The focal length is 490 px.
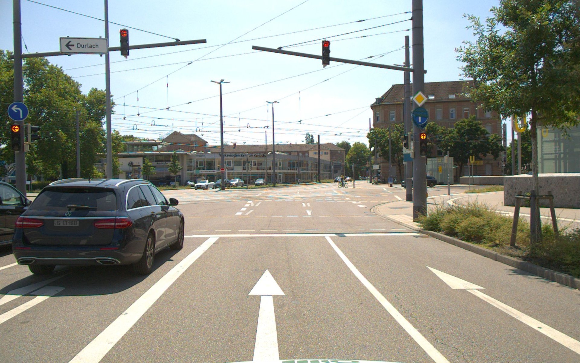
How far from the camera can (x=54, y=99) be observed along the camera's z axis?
236 feet

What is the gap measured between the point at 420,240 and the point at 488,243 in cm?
204

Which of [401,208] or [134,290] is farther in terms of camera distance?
[401,208]

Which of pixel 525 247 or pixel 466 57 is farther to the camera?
pixel 466 57

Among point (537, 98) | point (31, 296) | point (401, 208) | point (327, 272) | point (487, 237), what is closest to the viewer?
point (31, 296)

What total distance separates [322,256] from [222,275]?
2.75m

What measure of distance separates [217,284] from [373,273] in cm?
264

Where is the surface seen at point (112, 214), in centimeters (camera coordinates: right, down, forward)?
(-258, 48, 691)

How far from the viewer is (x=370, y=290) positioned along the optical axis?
6842 millimetres

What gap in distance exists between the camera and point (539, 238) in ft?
30.5

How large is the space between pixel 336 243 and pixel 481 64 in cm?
513

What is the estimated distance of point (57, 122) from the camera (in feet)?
238

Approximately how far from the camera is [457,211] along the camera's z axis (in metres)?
14.7

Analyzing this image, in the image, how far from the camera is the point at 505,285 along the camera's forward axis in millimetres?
7299

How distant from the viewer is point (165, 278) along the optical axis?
7683 millimetres

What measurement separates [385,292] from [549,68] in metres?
5.00

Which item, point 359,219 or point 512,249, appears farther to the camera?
point 359,219

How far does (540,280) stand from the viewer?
25.1 feet

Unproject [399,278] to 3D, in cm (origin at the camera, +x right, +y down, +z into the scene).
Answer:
(167, 151, 776)

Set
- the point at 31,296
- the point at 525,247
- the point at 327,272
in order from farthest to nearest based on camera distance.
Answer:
the point at 525,247
the point at 327,272
the point at 31,296

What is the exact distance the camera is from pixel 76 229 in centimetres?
692

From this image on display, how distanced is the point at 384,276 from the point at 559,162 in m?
25.9

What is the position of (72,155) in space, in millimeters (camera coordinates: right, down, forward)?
(-35846, -3591, 78820)
